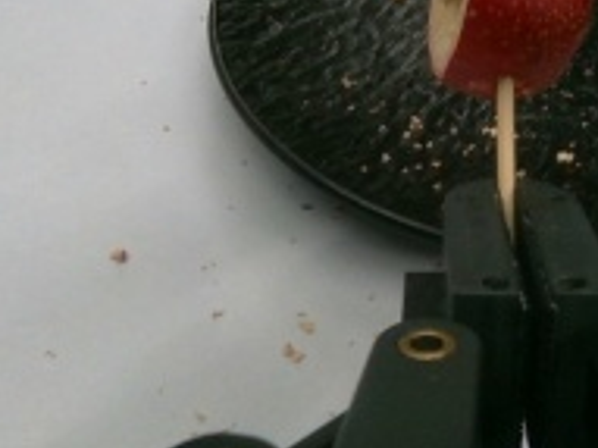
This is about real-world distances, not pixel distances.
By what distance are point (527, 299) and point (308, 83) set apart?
0.135m

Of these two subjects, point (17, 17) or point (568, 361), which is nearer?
point (568, 361)

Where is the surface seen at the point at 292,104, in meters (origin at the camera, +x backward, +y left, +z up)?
(-0.193, 0.001, 0.034)

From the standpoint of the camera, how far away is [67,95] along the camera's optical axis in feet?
0.754

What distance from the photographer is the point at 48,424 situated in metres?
0.161

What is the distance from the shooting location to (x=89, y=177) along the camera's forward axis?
207 mm

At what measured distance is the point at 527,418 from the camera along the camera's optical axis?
0.264 ft

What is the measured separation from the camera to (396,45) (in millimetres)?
222

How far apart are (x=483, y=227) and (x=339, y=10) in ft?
0.526

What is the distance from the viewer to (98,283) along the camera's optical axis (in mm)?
184

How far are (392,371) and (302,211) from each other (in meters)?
0.129

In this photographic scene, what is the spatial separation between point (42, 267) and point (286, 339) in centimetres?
6.6

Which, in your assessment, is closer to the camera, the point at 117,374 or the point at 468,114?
the point at 117,374

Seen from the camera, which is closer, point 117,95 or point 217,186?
point 217,186

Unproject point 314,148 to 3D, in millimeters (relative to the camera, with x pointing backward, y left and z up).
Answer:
(-179, -5, 20)

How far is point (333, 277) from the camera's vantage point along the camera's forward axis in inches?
7.08

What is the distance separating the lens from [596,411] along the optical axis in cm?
7.1
